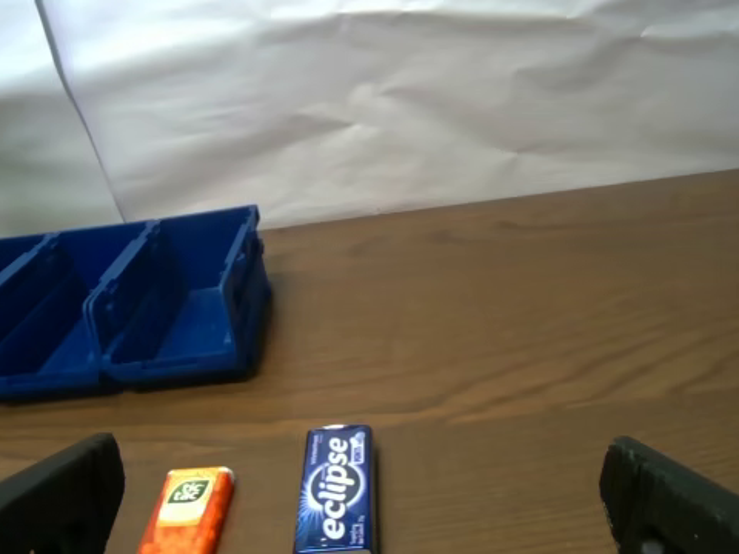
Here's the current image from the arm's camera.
The straight-line distance between the gripper tips and the blue pack is 18.3 cm.
